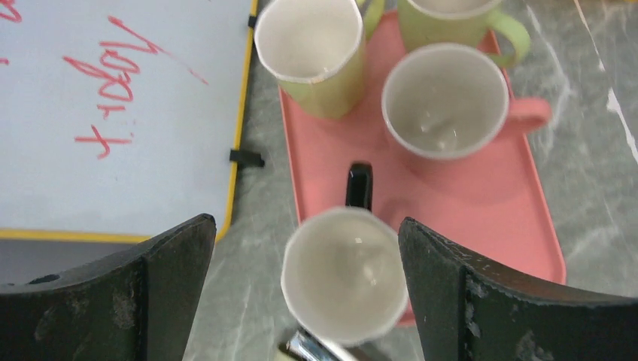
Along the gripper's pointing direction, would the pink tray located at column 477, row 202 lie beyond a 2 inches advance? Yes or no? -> Yes.
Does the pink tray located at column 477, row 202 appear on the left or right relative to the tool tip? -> Right.
